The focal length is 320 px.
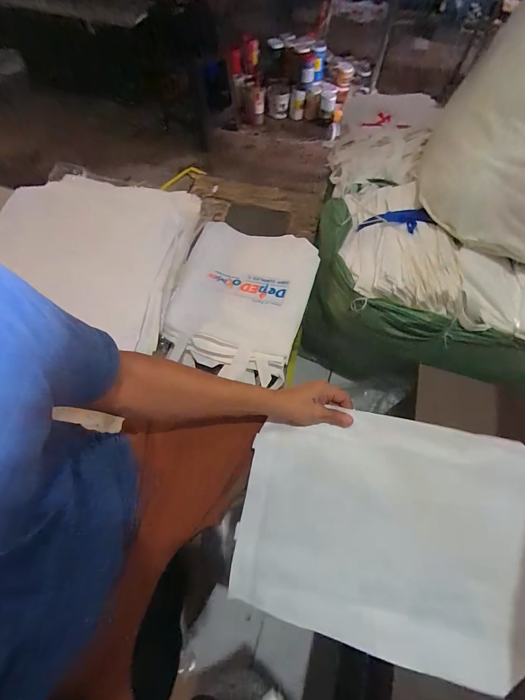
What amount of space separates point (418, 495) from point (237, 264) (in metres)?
0.709

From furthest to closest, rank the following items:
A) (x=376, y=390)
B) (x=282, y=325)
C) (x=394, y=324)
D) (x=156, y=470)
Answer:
1. (x=376, y=390)
2. (x=394, y=324)
3. (x=282, y=325)
4. (x=156, y=470)

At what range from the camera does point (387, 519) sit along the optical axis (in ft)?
1.588

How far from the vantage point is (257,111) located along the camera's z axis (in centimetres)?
208.0

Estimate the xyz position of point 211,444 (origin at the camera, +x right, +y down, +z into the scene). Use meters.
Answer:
(-0.090, 0.167, 0.561)

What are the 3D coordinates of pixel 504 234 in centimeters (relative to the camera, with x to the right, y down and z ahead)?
(58.6, -28.0, 76.6)

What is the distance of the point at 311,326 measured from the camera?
40.01 inches

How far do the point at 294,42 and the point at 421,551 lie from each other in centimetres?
243.3

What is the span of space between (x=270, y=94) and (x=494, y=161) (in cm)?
175.8

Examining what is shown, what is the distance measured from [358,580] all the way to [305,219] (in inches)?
37.40

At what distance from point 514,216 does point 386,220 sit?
11.24 inches

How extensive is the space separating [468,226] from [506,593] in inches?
30.41

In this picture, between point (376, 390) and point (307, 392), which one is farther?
point (376, 390)

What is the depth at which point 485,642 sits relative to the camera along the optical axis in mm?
405

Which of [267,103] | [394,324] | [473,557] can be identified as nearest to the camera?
[473,557]

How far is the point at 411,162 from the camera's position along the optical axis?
3.603ft

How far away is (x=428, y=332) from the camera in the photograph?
2.607 ft

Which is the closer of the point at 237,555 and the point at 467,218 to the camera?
the point at 237,555

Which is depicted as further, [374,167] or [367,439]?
[374,167]

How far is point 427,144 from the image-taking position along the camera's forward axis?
105.4cm

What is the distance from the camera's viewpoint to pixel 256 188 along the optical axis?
1.106m

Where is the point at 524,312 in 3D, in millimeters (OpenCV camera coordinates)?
(710, -101, 851)

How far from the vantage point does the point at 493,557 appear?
1.397 ft
